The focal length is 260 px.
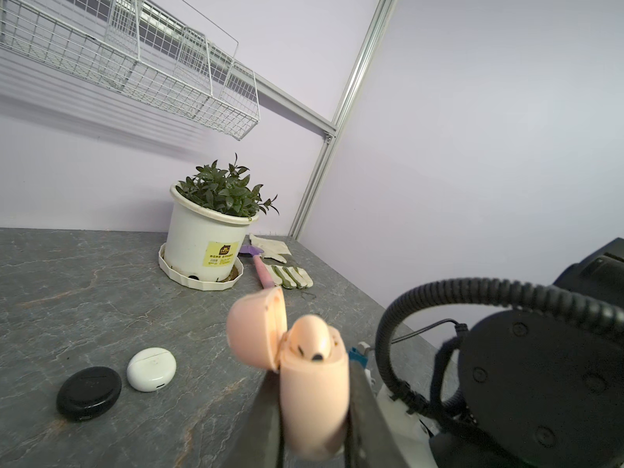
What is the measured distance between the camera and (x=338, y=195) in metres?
0.94

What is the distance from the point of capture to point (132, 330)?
34.8cm

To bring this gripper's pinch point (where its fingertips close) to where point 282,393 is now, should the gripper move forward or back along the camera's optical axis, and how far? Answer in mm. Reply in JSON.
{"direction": "back", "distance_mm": 22}

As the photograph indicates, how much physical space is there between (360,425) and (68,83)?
2.093ft

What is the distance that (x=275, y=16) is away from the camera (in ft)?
2.03

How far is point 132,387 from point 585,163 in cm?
89.8

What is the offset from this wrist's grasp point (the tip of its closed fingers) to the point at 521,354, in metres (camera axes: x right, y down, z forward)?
(0.079, -0.008, 0.003)

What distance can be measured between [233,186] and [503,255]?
65.6cm

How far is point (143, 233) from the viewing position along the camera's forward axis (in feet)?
1.85

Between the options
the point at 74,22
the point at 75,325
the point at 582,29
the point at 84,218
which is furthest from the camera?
the point at 582,29

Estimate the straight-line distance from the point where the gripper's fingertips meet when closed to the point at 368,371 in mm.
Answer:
401

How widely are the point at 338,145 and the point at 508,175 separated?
51.7 cm

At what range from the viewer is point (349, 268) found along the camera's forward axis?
2.927 ft

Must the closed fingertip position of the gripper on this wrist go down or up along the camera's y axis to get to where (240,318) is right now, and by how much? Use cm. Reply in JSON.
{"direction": "up", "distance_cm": 2.6}

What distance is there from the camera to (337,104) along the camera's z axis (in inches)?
35.71

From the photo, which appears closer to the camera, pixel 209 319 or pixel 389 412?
pixel 389 412

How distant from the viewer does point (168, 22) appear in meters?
0.46

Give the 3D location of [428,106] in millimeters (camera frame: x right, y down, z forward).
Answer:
(341, -352, 776)

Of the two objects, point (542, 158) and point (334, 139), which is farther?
point (334, 139)

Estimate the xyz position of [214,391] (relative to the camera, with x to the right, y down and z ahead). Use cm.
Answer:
(-12.1, 18.2, 32.3)

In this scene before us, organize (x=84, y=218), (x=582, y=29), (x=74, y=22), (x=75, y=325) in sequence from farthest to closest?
1. (x=582, y=29)
2. (x=84, y=218)
3. (x=74, y=22)
4. (x=75, y=325)

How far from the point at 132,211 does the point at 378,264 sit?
0.68 meters

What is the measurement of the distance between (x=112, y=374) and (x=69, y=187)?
0.40 m

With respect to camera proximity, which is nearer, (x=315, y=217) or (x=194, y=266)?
(x=194, y=266)

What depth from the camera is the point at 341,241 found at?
918mm

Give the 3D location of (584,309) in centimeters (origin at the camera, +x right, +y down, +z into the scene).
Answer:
(7.2, 1.9, 7.2)

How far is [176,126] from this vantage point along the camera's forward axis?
58.7 centimetres
